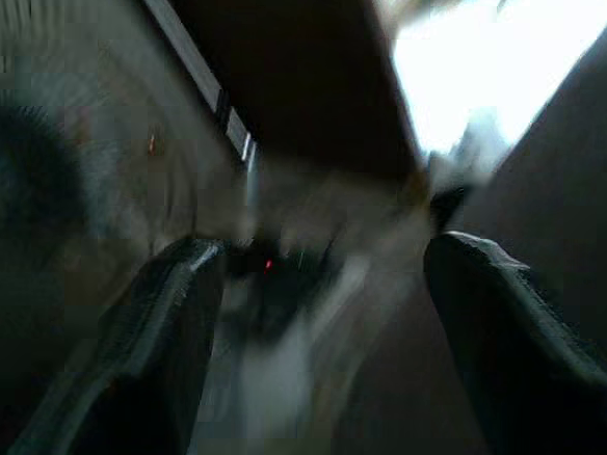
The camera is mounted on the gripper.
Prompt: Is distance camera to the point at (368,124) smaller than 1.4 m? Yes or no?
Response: yes

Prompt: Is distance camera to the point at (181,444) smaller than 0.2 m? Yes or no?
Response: yes

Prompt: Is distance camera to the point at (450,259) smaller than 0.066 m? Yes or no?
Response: no

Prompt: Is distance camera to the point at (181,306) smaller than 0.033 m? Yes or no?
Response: no

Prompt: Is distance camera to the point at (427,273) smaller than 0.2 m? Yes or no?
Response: yes

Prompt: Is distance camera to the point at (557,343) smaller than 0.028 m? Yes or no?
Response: no

